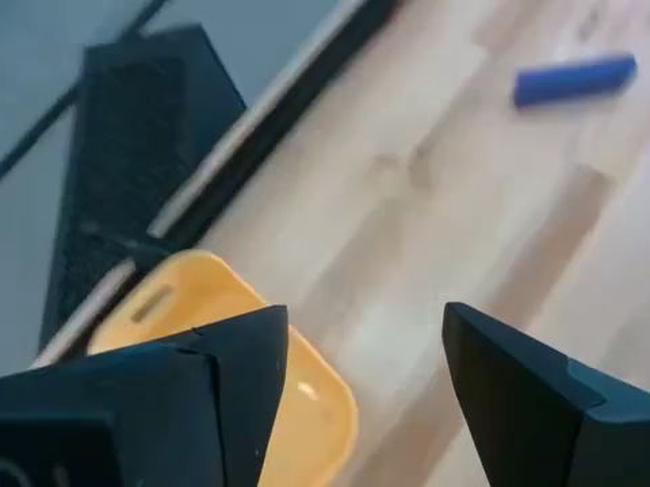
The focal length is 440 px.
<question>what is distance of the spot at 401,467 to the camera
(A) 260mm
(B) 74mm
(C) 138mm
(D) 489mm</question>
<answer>(A) 260mm</answer>
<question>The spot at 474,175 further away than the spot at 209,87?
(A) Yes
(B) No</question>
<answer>(B) No</answer>
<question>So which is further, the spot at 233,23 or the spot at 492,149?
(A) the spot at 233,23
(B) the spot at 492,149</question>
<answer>(A) the spot at 233,23</answer>
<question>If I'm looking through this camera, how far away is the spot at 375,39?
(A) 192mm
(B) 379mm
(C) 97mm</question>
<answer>(B) 379mm</answer>
